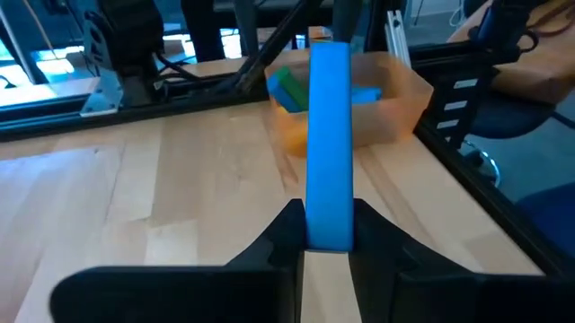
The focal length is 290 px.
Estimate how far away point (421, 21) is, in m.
2.836
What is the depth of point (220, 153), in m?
0.366
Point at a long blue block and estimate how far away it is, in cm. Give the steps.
Position in the image: (328, 143)
Endpoints: (307, 147), (351, 147)
Size in the image = 351 - 307 = 44 px
True size ≈ 1.5 cm
Distance = focal length * true size / size in the image = 290 * 1.5 / 44 = 9.9 cm
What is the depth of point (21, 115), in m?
0.427
